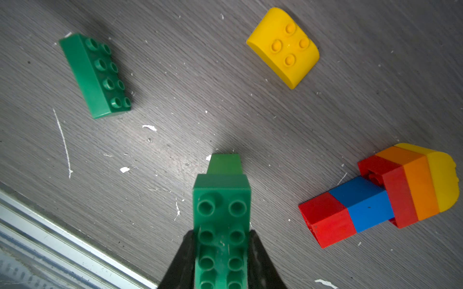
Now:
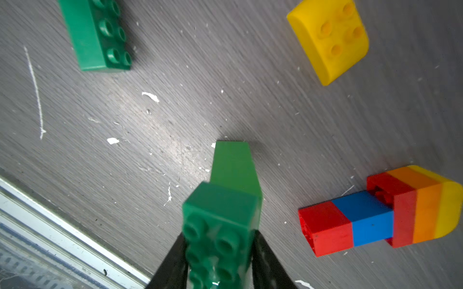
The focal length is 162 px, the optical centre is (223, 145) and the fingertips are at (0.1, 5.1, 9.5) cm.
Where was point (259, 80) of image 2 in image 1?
[235, 96]
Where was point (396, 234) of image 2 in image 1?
[397, 213]
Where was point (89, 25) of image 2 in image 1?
[96, 84]
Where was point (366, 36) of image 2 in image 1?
[312, 44]
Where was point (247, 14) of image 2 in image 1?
[214, 48]
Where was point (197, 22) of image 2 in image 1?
[176, 63]
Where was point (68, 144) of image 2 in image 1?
[90, 179]
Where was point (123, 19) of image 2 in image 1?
[120, 73]
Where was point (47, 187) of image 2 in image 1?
[77, 219]
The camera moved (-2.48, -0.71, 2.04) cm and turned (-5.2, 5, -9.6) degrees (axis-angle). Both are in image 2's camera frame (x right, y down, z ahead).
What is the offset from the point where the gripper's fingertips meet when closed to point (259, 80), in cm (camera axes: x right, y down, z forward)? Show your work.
Match in image 1: (235, 96)
Lens distortion: small
With the camera's turn undone = (235, 96) rotated by (5.2, -5, 9.6) degrees = (231, 81)
Parallax in x = 231 - 259 = -28 px
Pixels from centre = 231 - 223 = 8 px
Depth = (focal length * move right - pixels from centre * move ahead) / parallax = (162 * (-2.48) - 8 * 2.04) / (-28) = (-401.76 - 16.32) / (-28) = -418.08 / (-28) = 14.9 cm
Right of the camera: about 3.3 cm
Down from the camera: about -5.6 cm
Offset = (right, down, depth) - fingertips = (3.3, -5.6, 14.9) - (0.1, 5.1, 9.5) = (3.2, -10.7, 5.4) cm
If I closed now, would that point be between the fingertips? no
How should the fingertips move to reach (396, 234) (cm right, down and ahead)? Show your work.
Match in image 1: (397, 213)
Lens distortion: small
With the camera's turn undone = (397, 213) rotated by (5.2, -5, 9.6) degrees = (353, 215)
Parallax in x = 353 - 396 = -43 px
Pixels from centre = 353 - 223 = 130 px
Depth = (focal length * move right - pixels from centre * move ahead) / parallax = (162 * (-2.48) - 130 * 2.04) / (-43) = (-401.76 - 265.2) / (-43) = -666.96 / (-43) = 15.5 cm
Right of the camera: about 16.6 cm
Down from the camera: about 7.9 cm
Offset = (right, down, depth) - fingertips = (16.6, 7.9, 15.5) - (0.1, 5.1, 9.5) = (16.5, 2.8, 6.0) cm
If I closed now, would that point be between the fingertips? no
